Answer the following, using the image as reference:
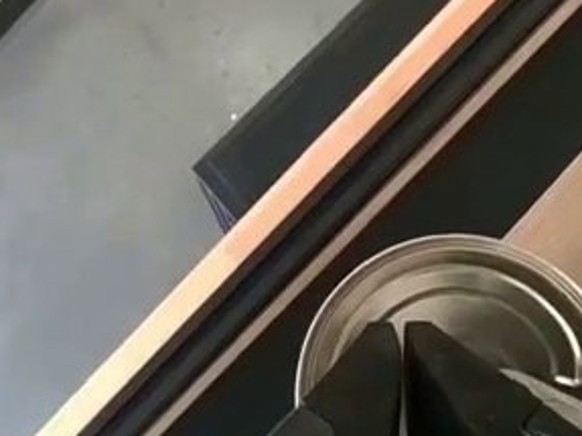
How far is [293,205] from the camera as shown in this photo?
306 mm

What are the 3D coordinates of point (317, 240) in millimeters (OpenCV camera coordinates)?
(13, 10, 302)

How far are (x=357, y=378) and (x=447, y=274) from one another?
0.301ft

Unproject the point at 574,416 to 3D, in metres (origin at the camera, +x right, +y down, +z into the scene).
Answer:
(0.067, 0.047, 0.148)

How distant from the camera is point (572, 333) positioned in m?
0.157

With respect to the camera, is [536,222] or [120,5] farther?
[120,5]

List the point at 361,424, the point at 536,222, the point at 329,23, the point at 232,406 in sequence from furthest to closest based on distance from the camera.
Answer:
the point at 329,23
the point at 232,406
the point at 536,222
the point at 361,424

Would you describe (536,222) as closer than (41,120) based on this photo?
Yes

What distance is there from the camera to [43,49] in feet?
4.658

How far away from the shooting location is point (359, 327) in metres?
0.172

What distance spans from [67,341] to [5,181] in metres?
0.366

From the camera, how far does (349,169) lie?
11.90 inches

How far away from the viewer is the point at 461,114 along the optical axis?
295 millimetres

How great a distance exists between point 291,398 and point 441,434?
0.233 metres

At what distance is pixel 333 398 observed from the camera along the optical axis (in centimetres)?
7.5

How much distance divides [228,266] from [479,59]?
15.0 cm

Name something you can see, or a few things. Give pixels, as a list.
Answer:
- silver tin (467, 333)

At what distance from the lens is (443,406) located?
2.96 inches
